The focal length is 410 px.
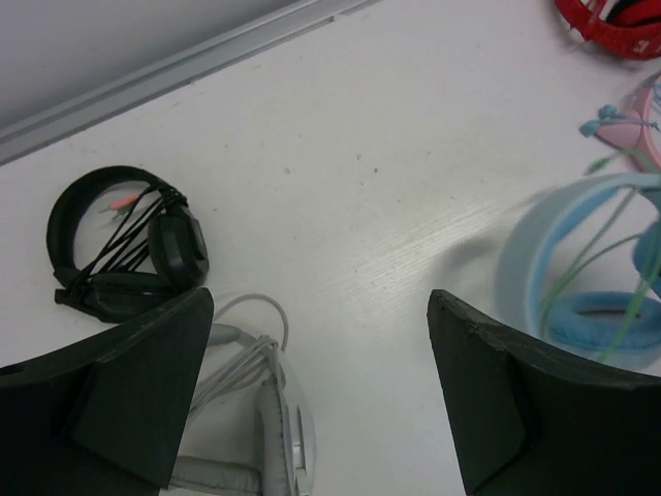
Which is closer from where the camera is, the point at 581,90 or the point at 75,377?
the point at 75,377

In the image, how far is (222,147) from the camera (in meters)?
0.49

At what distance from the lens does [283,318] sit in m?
0.46

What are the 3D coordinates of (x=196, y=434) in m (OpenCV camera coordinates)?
(-0.150, 0.198, 0.439)

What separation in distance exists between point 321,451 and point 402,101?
1.398ft

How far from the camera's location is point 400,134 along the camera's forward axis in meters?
0.50

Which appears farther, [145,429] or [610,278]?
[610,278]

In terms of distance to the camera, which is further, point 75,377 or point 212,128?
point 212,128

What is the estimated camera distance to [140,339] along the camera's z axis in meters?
0.10

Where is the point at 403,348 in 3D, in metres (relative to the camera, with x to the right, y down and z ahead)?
(0.080, 0.109, 0.462)

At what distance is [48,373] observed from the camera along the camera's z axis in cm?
7.3

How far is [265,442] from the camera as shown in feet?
1.19

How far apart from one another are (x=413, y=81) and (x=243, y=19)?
0.25 meters

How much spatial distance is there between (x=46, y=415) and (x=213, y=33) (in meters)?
0.58

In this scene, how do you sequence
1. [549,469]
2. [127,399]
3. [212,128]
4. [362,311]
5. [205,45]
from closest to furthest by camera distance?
[549,469] < [127,399] < [362,311] < [212,128] < [205,45]

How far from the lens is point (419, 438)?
0.45m

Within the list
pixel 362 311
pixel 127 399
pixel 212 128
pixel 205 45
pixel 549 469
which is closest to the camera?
pixel 549 469

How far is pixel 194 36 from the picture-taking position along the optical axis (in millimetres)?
532

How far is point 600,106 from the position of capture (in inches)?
20.06

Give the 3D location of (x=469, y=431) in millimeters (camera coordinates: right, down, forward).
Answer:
(36, 47, 107)

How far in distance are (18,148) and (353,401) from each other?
1.697 feet

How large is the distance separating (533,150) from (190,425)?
0.52 metres

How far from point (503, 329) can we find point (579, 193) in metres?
0.25
